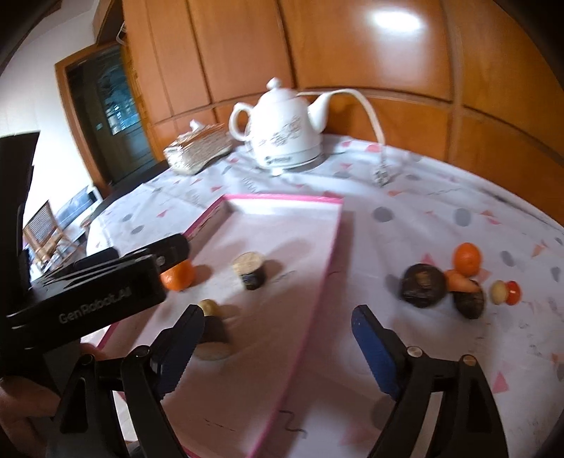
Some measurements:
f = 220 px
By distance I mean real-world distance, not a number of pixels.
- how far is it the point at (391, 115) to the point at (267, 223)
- 35.4 centimeters
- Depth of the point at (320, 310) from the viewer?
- 18.8 centimeters
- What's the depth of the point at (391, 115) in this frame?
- 34.8 centimeters
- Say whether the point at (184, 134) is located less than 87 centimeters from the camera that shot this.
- Yes
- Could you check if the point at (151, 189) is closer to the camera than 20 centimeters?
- No
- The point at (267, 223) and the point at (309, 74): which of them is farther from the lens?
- The point at (309, 74)
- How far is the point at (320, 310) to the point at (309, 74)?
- 51.3 centimeters
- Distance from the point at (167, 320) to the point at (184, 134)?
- 52.0 centimeters
